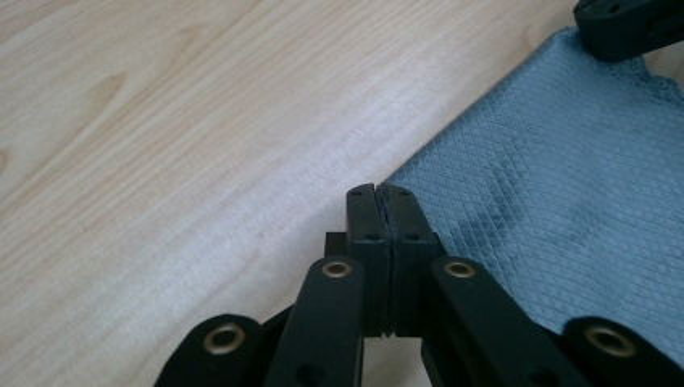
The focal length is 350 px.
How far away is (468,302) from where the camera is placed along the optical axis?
61 mm

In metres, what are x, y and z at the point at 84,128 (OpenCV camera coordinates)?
(-0.099, -0.025, 0.133)

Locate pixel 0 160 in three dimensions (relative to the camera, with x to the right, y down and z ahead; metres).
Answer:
(-0.127, -0.012, 0.130)

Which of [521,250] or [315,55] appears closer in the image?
[521,250]

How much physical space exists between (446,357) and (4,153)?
166mm

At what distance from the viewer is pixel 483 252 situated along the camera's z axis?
9.2 cm

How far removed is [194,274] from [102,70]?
96 millimetres

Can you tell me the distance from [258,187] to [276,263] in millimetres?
27

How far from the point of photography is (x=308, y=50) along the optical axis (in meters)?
0.141

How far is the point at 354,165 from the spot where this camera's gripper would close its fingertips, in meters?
0.021

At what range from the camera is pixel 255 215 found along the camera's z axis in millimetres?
119

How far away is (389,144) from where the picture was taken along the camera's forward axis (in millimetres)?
126

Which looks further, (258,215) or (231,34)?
(231,34)

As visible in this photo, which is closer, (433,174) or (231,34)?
(433,174)

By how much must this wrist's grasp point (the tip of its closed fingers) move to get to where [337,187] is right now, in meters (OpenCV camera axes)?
(-0.011, -0.010, 0.008)

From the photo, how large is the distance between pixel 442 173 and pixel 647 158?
0.196 ft

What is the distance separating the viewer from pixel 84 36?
0.148m

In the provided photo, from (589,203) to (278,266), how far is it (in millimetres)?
93

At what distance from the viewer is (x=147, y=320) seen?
0.109m

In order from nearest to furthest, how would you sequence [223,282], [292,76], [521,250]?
1. [521,250]
2. [223,282]
3. [292,76]

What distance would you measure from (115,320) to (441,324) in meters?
0.101

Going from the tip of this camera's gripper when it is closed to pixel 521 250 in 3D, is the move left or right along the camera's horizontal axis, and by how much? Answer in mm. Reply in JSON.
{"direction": "right", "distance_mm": 37}

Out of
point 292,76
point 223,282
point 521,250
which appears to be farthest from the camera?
point 292,76

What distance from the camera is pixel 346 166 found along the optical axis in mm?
124

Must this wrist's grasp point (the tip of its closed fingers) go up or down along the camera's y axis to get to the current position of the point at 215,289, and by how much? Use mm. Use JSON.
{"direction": "down", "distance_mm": 23}

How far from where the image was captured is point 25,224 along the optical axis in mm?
121

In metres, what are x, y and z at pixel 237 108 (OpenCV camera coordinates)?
(-0.040, -0.032, 0.133)
